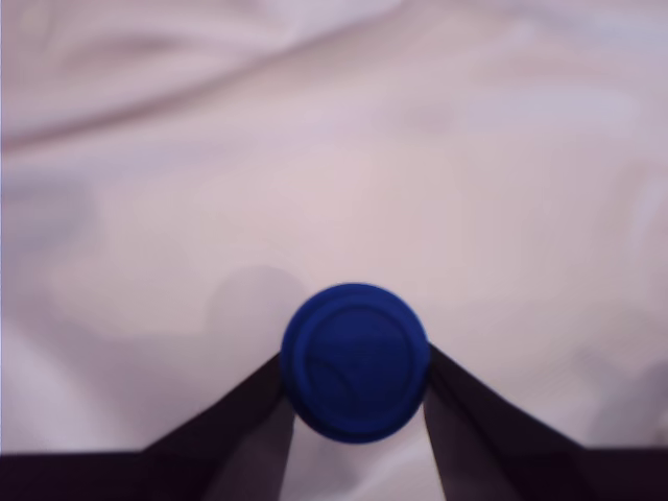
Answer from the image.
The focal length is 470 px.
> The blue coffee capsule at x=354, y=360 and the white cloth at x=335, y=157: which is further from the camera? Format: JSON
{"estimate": "white cloth"}
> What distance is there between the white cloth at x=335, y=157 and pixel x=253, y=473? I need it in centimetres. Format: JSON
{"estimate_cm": 13.2}
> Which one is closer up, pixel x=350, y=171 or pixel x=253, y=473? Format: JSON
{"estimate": "pixel x=253, y=473"}
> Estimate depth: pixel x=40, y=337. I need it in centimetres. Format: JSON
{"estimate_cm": 16.0}
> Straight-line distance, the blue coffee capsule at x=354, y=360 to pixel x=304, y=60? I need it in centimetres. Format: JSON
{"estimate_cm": 14.2}
